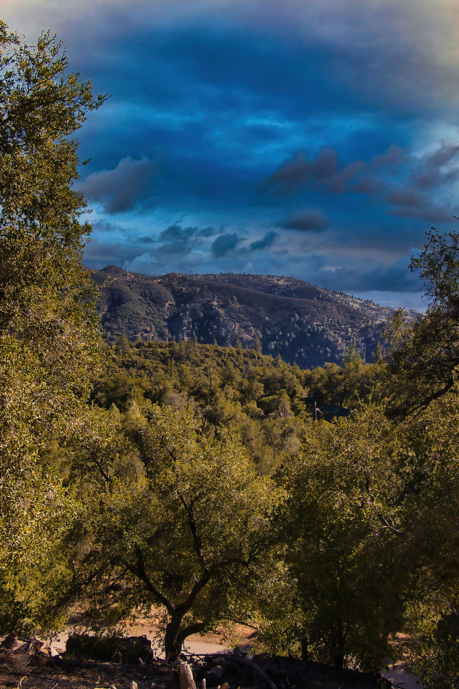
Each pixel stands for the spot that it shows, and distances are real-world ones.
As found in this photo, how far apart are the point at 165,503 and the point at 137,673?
19.9 ft

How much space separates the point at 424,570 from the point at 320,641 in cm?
598

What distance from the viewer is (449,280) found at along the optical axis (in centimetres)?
1654

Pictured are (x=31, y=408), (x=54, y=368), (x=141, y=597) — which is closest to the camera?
(x=31, y=408)

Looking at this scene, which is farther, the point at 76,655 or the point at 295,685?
the point at 76,655

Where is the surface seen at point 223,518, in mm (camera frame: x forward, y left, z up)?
(16431, 248, -7478)

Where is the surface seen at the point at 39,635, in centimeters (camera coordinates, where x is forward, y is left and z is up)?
(1960, 969, -1490)

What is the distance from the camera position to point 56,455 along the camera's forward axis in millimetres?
27694

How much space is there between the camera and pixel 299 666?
13.8 metres

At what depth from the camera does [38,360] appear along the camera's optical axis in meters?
11.0

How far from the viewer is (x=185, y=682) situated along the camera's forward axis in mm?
9589

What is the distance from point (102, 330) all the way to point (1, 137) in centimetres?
695

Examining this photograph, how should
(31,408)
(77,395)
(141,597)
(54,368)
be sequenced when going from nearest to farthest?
1. (31,408)
2. (54,368)
3. (77,395)
4. (141,597)

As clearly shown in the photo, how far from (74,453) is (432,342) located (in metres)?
18.8

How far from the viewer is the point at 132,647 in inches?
638

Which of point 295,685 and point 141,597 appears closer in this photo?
point 295,685

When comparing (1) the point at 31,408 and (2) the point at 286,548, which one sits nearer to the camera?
(1) the point at 31,408

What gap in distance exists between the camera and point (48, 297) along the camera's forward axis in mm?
11869

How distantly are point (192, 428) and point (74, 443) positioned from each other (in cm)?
697

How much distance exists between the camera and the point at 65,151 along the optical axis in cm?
1388

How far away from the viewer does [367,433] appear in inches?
726

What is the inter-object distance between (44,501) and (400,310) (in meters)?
17.5

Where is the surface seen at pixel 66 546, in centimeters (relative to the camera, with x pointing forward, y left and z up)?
(1709, 724, -899)
